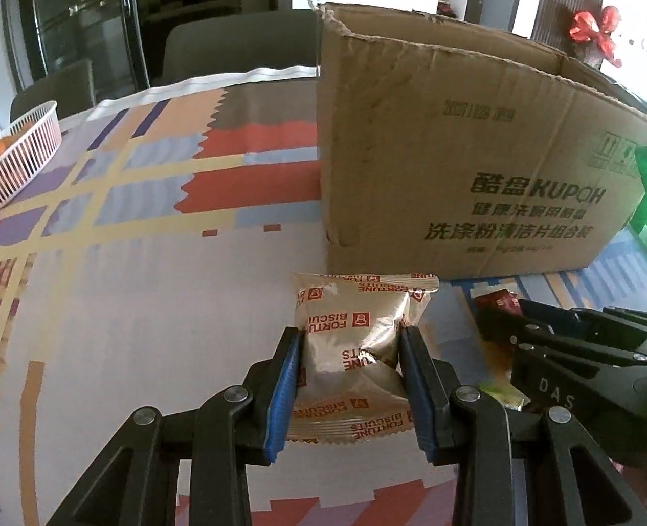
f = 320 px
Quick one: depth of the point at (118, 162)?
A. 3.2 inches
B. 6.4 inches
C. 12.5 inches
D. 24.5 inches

C. 12.5 inches

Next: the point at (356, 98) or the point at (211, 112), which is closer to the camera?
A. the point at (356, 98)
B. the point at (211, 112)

A. the point at (356, 98)

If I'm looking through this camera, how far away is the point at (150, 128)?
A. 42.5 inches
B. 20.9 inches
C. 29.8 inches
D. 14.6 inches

D. 14.6 inches

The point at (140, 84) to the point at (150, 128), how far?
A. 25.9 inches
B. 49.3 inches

B. 49.3 inches

